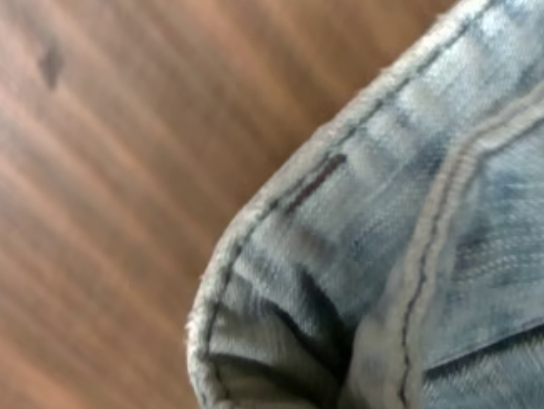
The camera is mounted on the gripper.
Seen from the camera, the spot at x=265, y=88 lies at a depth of 3.1 in.
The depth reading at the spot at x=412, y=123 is 3.0 in.
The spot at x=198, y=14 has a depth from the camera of 2.9 in.
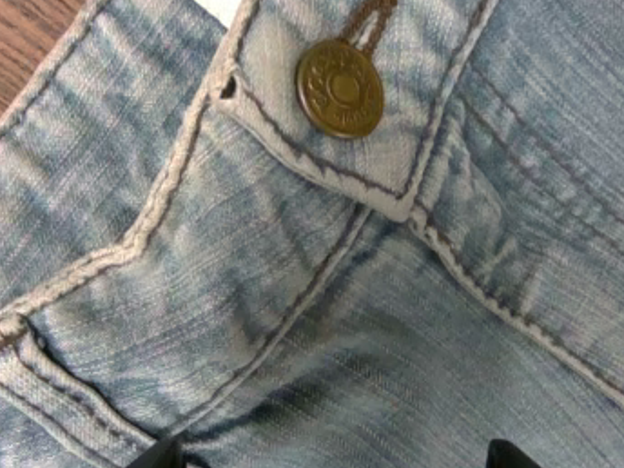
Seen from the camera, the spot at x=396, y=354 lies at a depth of 6.1 in.
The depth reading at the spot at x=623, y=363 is 6.4 in.
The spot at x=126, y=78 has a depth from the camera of 4.7 in.
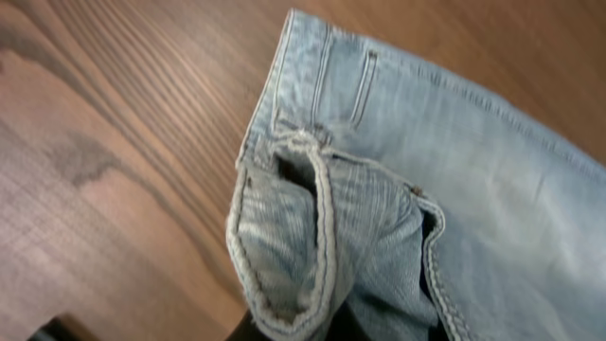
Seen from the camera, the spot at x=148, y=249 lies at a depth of 10.7 in.
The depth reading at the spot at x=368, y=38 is 12.6 in.
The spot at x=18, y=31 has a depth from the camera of 10.3 in.
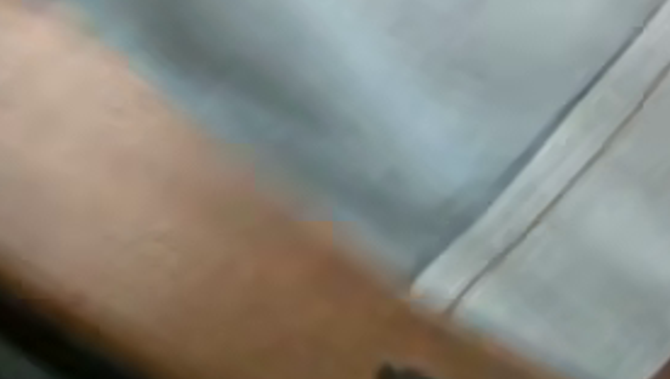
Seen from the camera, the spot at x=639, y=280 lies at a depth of 5.6 in.
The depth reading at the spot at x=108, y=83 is 6.7 in.
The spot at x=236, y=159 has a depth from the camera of 6.6 in.
